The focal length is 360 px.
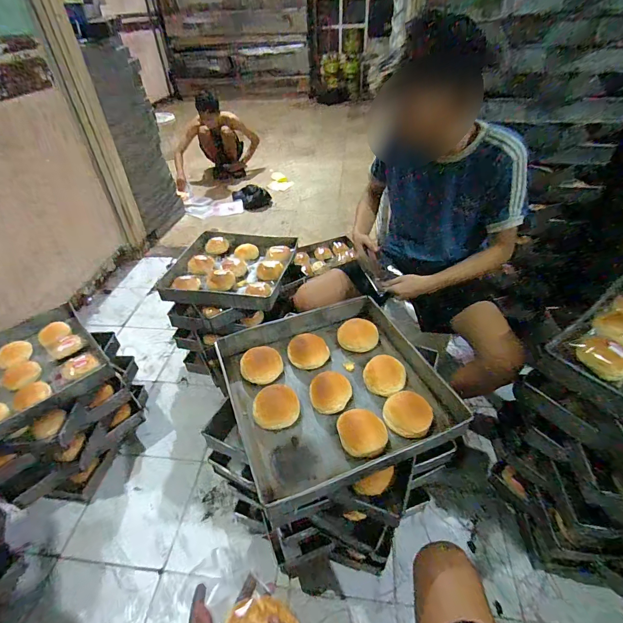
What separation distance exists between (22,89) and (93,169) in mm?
477

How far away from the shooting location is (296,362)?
865mm

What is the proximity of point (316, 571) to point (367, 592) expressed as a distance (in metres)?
0.14

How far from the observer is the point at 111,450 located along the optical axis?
4.101 feet

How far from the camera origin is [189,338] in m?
1.56

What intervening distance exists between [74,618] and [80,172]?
1958 mm

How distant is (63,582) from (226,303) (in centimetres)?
91.4

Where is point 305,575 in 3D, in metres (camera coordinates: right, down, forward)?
(-0.015, 0.713, 0.980)

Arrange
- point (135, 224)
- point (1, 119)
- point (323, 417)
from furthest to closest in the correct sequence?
point (135, 224), point (1, 119), point (323, 417)

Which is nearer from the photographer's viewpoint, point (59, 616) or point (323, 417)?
point (323, 417)

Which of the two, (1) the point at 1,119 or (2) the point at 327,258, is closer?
(1) the point at 1,119

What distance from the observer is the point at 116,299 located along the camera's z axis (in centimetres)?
210.9

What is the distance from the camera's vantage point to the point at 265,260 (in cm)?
141.4

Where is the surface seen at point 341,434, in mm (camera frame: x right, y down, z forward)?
(59, 240, 710)

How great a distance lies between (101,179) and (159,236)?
611 mm

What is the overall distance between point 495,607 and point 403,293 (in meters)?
0.85

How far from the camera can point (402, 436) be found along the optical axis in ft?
2.33

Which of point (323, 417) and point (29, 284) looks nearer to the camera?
point (323, 417)

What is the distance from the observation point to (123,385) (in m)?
1.25

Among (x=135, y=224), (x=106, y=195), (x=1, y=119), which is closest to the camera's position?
(x=1, y=119)

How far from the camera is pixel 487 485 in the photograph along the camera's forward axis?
3.747 ft

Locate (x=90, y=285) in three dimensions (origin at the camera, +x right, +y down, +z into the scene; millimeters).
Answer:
(-1276, -148, 2095)

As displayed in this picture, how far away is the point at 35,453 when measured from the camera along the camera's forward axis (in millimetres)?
1086
